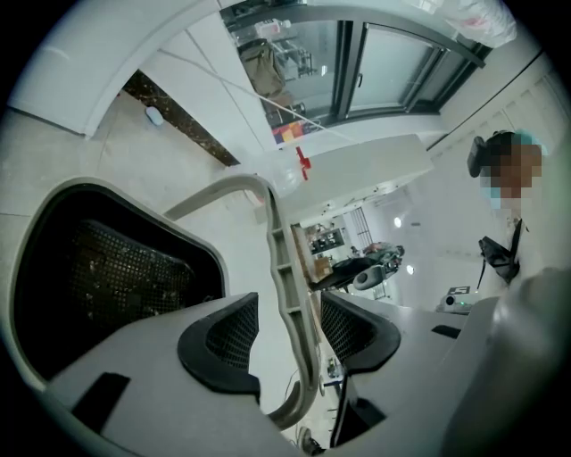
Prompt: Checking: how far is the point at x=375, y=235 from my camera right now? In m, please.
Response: About 4.16 meters

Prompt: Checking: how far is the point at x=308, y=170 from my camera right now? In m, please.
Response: About 1.08 meters

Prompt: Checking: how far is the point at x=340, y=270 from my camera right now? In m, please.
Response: About 2.05 meters

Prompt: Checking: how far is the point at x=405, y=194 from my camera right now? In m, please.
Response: About 3.79 meters

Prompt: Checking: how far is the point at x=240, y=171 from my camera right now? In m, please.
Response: About 0.64 meters

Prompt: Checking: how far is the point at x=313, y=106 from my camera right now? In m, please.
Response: About 1.01 meters

